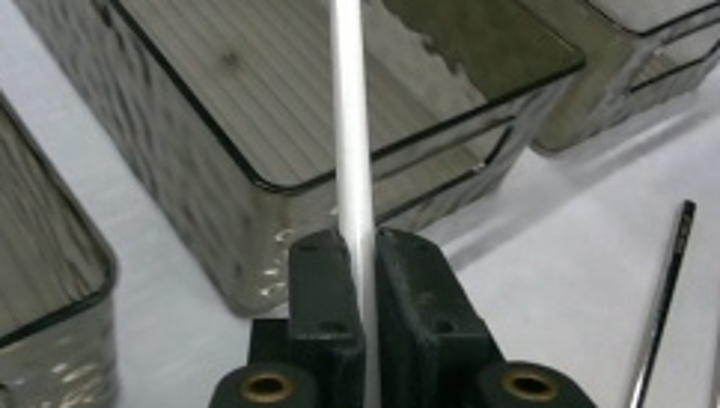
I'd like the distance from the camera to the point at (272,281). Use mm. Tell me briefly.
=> Seen from the camera, the point at (272,281) lies at a depth of 221 millimetres.
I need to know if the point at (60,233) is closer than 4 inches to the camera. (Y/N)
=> N.
